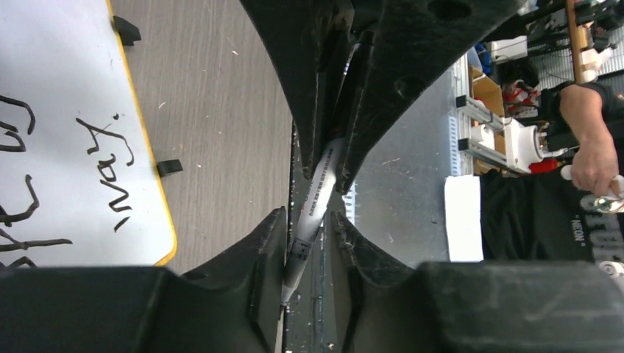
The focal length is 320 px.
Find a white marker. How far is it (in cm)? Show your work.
Position in the image: (324, 179)
Edges: (281, 301), (339, 138)
Apparent span = sqrt((339 - 281)^2 + (301 - 138)^2) = 173 px
Physical span ≈ 7.4 cm
Depth = focal length * physical span / apparent span = 320 * 7.4 / 173 = 13.7 cm
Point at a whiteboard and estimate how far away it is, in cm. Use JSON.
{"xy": [76, 150], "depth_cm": 20.7}
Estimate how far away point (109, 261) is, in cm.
21.2
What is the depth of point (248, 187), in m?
0.404
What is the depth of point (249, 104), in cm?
42.0
